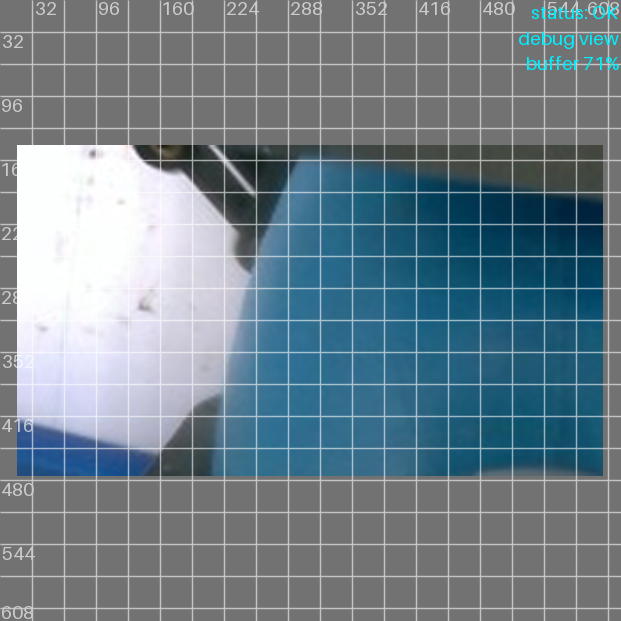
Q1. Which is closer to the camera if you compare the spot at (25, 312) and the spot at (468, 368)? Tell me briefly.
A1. The spot at (468, 368) is closer to the camera.

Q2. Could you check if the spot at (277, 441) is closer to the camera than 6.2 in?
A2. Yep.

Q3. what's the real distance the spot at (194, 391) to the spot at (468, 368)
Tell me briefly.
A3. 12.6 in or so.

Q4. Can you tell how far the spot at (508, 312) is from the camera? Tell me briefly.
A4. Depth: 2.9 in.

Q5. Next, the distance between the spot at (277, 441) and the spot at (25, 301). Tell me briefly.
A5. Roughly 13.5 in.

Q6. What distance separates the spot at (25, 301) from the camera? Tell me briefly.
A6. I'd estimate 15.4 in.

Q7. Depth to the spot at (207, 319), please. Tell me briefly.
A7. Roughly 14.7 in.

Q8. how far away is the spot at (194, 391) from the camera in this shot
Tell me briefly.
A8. It's 15.1 in away.

